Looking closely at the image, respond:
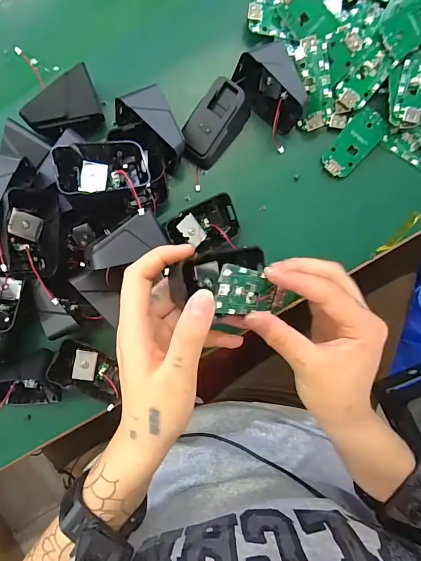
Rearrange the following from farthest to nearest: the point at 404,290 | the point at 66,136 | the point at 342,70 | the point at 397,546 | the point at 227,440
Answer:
the point at 404,290 > the point at 227,440 > the point at 342,70 > the point at 66,136 > the point at 397,546

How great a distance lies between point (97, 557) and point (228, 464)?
17.7 centimetres

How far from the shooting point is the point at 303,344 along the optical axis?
25.9cm

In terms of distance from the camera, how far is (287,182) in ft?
1.171

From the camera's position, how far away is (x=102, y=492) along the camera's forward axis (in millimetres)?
251

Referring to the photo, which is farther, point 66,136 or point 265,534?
point 66,136

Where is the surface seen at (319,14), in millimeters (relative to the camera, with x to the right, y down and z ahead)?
(89, -222, 337)

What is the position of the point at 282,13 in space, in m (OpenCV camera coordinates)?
(0.059, -0.227, 0.342)

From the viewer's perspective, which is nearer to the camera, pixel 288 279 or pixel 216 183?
pixel 288 279

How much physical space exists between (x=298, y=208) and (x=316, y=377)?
17.0 centimetres

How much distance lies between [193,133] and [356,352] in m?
0.222

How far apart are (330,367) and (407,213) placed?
188 mm

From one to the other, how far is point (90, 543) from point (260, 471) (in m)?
0.196

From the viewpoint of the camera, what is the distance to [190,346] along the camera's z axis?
0.719 ft

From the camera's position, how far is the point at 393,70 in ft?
1.125

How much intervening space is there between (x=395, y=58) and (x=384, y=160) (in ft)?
0.261

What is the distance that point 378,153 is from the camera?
0.360m

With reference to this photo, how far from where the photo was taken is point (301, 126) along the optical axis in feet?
1.166

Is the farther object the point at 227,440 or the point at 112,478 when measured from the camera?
the point at 227,440

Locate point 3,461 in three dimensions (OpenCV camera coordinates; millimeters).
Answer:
(-211, 185, 342)

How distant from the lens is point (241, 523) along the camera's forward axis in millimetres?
266

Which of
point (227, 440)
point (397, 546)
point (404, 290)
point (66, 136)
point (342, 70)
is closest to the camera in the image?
point (397, 546)

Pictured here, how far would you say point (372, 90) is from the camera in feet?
1.135
